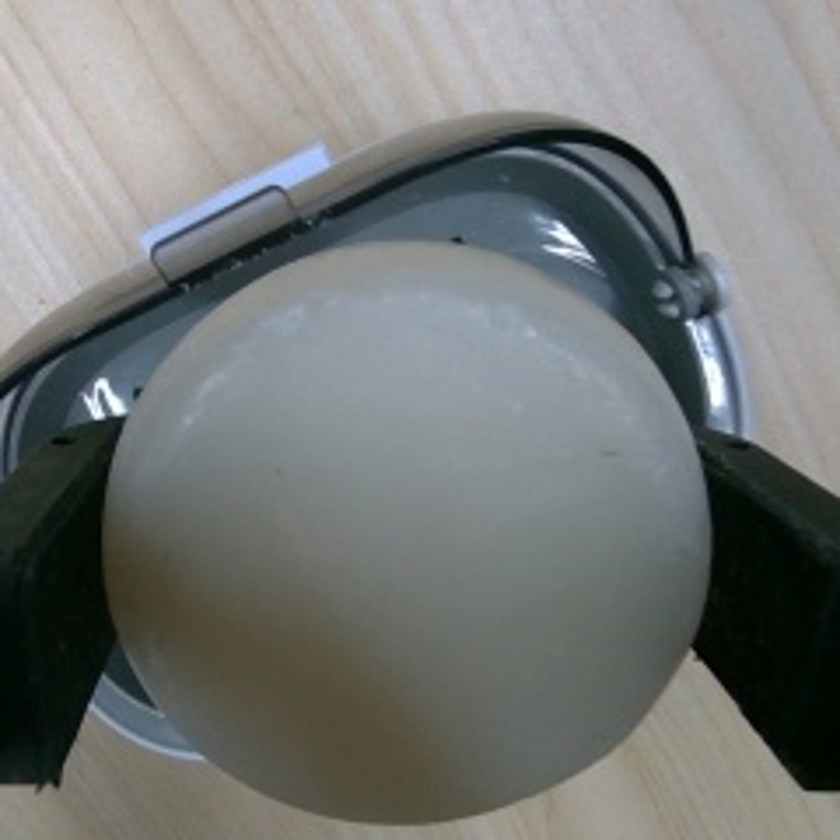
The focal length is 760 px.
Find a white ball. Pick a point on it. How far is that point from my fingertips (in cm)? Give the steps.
Where the fingertips would meet: at (381, 463), depth ≈ 11.2 cm
White ball: at (407, 505), depth ≈ 7.4 cm
Forward = object depth − fingertip depth = 7.4 − 11.2 = -3.8 cm
Right of the fingertips ≈ 0.0 cm
Down from the fingertips ≈ 0.2 cm
Total distance = √(forward² + right² + down²) = √((-3.8)² + 0.0² + 0.2²) = 3.8 cm
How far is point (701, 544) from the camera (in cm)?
7.8
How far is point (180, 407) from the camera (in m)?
0.075
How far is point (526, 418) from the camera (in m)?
0.072
